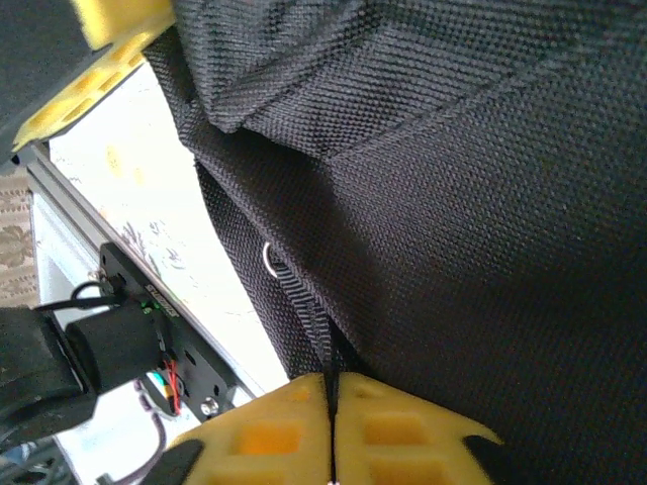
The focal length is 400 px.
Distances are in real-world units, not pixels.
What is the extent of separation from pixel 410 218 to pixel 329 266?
0.070 ft

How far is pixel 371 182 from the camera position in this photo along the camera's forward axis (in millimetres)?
82

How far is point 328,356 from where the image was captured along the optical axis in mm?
92

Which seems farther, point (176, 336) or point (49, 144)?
point (49, 144)

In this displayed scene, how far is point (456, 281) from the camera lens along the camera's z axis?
2.96 inches

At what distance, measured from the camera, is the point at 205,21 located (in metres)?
0.07

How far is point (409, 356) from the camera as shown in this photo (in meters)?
0.08

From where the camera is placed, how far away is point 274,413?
72mm

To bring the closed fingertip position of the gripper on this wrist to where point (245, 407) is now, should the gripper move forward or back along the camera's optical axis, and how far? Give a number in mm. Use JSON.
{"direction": "back", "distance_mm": 19}

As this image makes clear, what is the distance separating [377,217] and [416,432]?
0.04 m

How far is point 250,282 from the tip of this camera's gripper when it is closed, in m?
0.04

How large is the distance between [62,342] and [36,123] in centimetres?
26.6

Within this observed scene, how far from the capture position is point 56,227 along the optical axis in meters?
0.47

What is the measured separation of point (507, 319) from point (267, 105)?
0.200 ft

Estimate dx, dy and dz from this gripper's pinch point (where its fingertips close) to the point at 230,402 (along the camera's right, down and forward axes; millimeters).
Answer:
(-75, 89, 212)

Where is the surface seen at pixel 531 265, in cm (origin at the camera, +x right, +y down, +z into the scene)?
(3.4, 0.4, 6.5)

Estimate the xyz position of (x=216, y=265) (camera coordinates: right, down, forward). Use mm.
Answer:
(-76, 16, 275)

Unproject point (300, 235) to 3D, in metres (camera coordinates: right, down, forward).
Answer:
(-0.006, -0.001, 0.088)

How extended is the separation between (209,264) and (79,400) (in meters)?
0.12

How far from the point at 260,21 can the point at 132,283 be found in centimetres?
33.1

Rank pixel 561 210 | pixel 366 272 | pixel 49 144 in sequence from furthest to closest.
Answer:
pixel 49 144 > pixel 366 272 > pixel 561 210

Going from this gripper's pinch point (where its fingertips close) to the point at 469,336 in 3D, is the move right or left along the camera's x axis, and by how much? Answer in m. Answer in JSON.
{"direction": "right", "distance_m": 0.026}

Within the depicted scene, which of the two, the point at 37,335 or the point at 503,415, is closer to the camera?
the point at 503,415

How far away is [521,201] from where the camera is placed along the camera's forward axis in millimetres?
63

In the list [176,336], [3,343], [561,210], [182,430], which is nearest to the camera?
[561,210]

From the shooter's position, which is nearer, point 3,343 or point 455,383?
point 455,383

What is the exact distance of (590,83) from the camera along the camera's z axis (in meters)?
0.05
